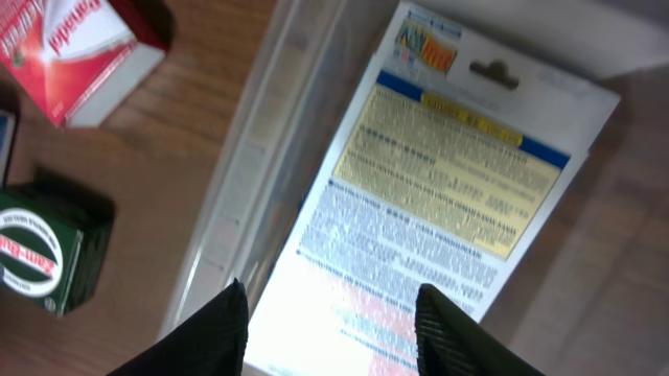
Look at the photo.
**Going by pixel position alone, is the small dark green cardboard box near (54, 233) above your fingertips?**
Yes.

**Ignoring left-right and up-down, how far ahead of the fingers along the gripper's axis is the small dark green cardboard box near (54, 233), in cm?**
That'd be 9.6 cm.

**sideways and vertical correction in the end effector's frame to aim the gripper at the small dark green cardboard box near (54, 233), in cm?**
It's 16.4 cm to the left and 3.6 cm down.

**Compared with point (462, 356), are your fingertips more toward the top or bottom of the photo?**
The fingertips are nearer the top of the photo than point (462, 356).

